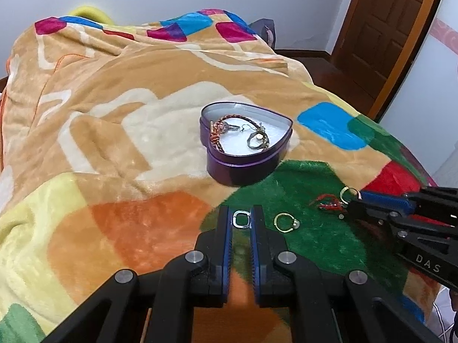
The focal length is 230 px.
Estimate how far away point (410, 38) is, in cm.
78.6
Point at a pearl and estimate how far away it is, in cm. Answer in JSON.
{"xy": [286, 223], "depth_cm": 19.3}
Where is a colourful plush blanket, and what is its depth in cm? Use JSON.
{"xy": [129, 138], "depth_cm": 23.0}
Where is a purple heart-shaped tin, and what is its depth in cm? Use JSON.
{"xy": [248, 143], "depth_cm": 23.4}
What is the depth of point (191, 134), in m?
0.26
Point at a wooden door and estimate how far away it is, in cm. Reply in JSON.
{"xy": [390, 8], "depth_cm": 126.7}
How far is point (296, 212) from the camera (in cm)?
20.2
